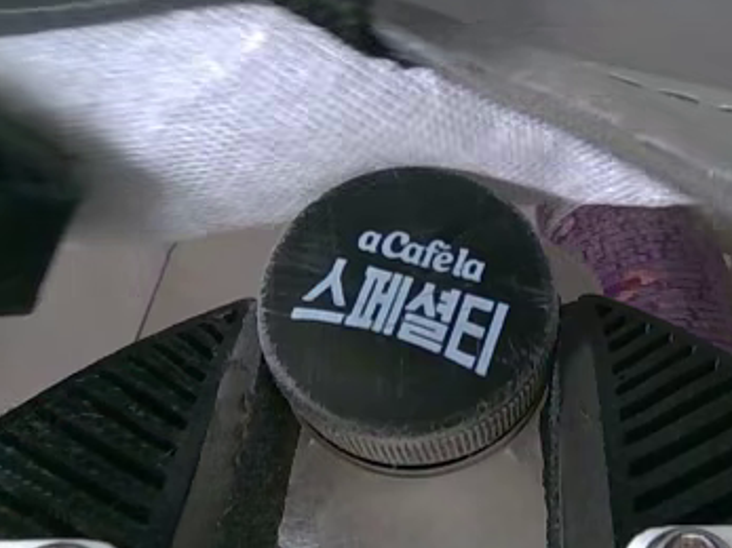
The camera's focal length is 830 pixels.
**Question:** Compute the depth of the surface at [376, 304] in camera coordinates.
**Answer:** 10.1 cm.

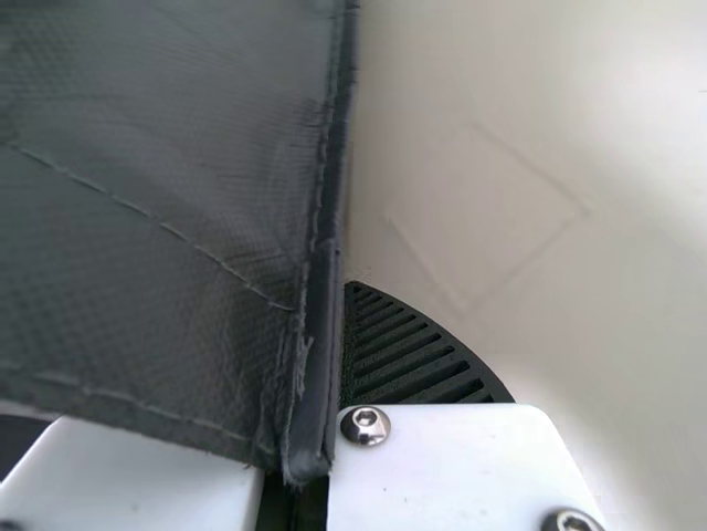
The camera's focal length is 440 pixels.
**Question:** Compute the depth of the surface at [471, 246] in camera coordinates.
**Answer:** 15.6 cm.

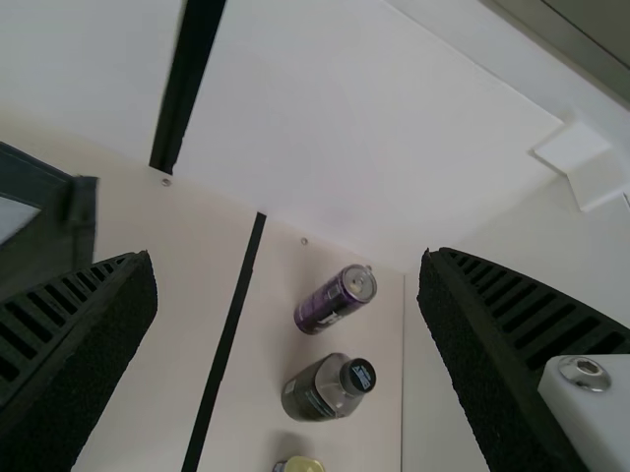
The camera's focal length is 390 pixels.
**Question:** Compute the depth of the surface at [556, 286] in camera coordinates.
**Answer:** 47.8 cm.

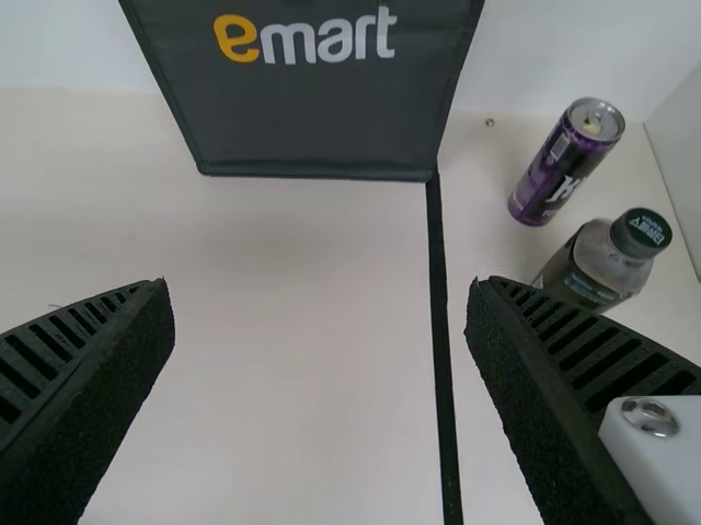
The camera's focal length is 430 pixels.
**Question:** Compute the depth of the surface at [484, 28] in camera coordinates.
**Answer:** 49.7 cm.

